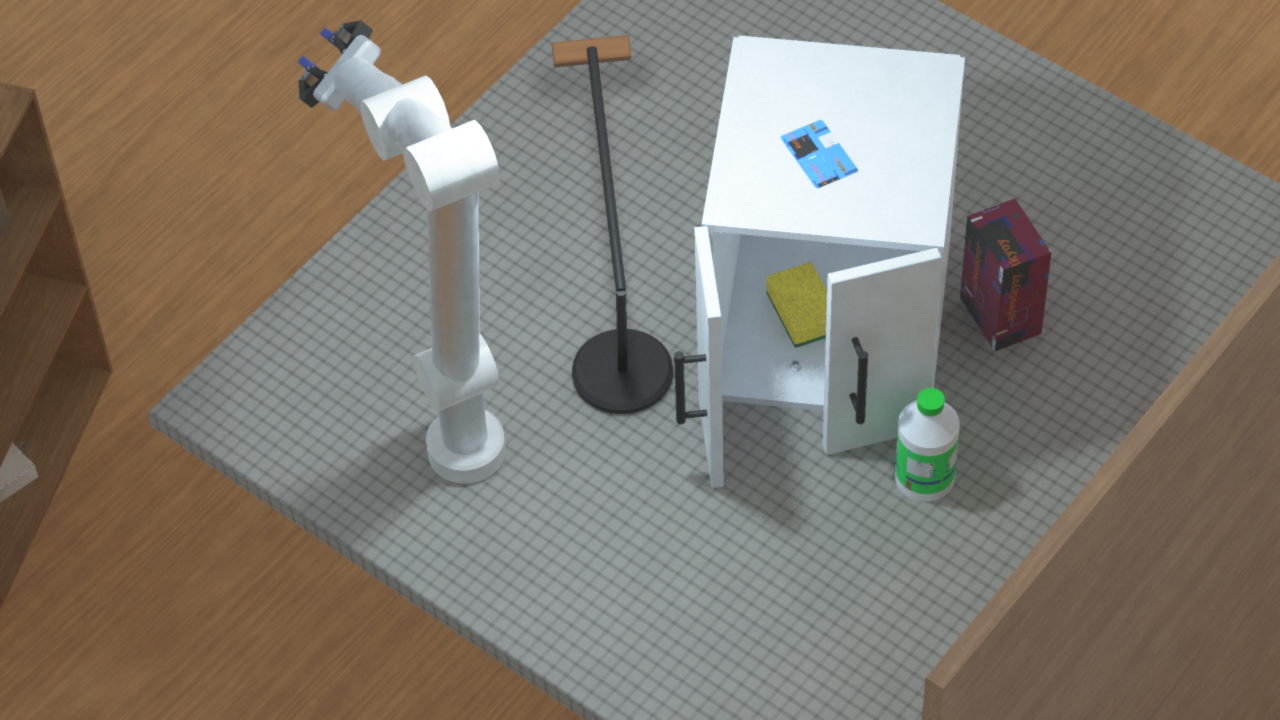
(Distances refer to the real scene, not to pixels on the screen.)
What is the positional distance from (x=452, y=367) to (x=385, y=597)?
112.4 centimetres

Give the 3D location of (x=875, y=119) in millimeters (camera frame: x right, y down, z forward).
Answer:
(263, -269, 3517)

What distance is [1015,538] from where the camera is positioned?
3.58m

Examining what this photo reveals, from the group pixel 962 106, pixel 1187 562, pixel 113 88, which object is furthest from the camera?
pixel 113 88

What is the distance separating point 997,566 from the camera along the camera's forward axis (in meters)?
3.55

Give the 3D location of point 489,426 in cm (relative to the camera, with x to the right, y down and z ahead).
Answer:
(-17.4, 7.7, 364.5)

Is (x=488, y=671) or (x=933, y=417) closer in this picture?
(x=933, y=417)

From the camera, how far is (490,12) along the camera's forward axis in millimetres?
5201

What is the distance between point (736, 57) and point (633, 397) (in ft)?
1.38

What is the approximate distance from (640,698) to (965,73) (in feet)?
3.26

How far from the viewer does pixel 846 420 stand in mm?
3601

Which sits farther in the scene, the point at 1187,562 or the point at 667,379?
the point at 667,379

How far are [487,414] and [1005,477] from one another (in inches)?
23.77

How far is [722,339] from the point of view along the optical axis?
3.71 meters

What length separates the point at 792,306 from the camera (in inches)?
146.54

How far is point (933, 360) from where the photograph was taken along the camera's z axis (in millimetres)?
3553

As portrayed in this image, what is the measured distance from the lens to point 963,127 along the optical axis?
12.918 ft

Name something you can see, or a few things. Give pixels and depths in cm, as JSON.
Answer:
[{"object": "sponge", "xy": [799, 303], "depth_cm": 372.4}, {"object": "card", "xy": [819, 154], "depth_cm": 348.9}]
